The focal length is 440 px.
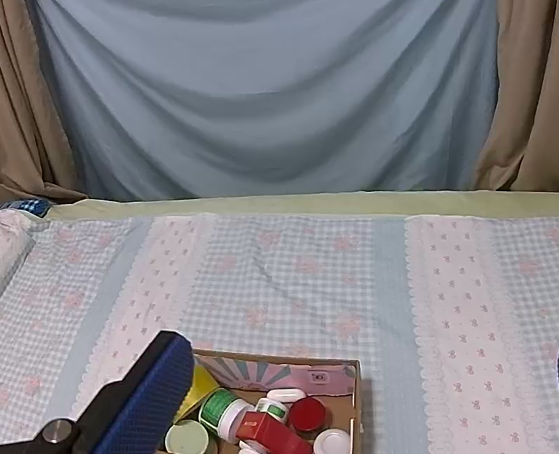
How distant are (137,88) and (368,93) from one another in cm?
64.7

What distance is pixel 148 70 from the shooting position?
3.646 feet

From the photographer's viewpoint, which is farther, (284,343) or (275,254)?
(275,254)

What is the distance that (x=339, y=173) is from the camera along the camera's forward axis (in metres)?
1.22

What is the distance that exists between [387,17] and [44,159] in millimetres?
1066

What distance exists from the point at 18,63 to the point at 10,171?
1.043 feet

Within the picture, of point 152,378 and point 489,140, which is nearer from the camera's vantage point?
point 152,378

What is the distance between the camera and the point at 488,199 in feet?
2.91

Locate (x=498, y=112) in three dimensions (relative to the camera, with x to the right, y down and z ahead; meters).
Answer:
(0.465, -0.251, 0.831)

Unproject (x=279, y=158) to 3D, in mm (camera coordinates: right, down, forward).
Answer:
(-2, -193, 1224)

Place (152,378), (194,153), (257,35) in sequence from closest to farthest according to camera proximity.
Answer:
(152,378) → (257,35) → (194,153)

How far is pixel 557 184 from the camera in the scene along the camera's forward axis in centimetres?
88.8

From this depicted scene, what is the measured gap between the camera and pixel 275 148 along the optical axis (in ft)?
3.95

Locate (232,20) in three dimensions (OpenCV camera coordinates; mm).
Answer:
(-136, -503, 987)

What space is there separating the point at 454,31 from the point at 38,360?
117.9cm

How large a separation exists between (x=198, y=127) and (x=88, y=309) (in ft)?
1.95

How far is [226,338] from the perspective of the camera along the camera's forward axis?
75.3cm

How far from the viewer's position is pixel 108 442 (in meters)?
0.07

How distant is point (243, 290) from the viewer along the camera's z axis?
2.716ft

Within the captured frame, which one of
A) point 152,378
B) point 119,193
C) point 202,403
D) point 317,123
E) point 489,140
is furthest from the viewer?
point 119,193

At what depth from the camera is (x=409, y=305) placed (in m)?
0.72

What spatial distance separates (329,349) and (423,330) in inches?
6.26

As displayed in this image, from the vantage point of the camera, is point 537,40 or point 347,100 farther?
point 347,100
